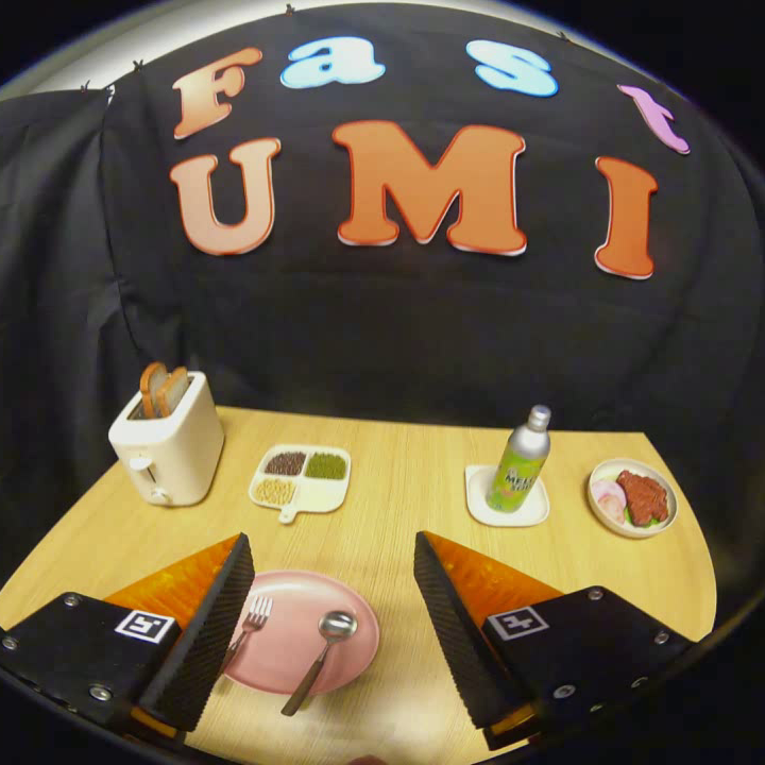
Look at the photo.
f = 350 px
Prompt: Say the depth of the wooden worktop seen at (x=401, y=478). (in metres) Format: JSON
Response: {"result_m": 0.560}

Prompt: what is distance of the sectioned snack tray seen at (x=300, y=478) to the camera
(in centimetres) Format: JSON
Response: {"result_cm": 55.2}

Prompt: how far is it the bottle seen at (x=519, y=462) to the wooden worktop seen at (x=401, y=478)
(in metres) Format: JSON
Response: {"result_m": 0.214}

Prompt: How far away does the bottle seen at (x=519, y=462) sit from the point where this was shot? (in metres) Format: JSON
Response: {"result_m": 0.398}

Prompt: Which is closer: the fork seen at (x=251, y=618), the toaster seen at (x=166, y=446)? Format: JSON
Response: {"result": "fork"}

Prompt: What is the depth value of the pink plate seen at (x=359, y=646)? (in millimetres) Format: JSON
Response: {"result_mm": 285}

